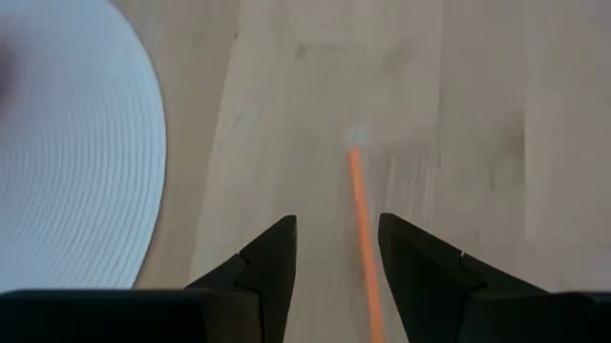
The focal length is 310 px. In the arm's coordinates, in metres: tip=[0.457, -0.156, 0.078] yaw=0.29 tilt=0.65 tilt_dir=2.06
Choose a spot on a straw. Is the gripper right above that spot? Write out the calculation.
Straw: at (361, 224)
Spot straight below the gripper: (343, 238)
Gap right in the image ≈ 0.011 m
Gap up in the image ≈ 0.007 m
Image right, in the arm's axes = (cos(yaw), sin(yaw)) = (cos(0.29), sin(0.29)) = (0.958, 0.286)
Image up, in the arm's axes = (-sin(yaw), cos(yaw)) = (-0.286, 0.958)
Move = gap right × image right + gap up × image up = 0.011 × (0.958, 0.286) + 0.007 × (-0.286, 0.958) = (0.009, 0.010) m
Goal = tip + move = (0.457, -0.156) + (0.009, 0.010) = (0.466, -0.146) m
Length of the move = √(0.009² + 0.010²) = 0.013 m
Lined up (within 0.02 m)? 0.013 < 0.02, so yes
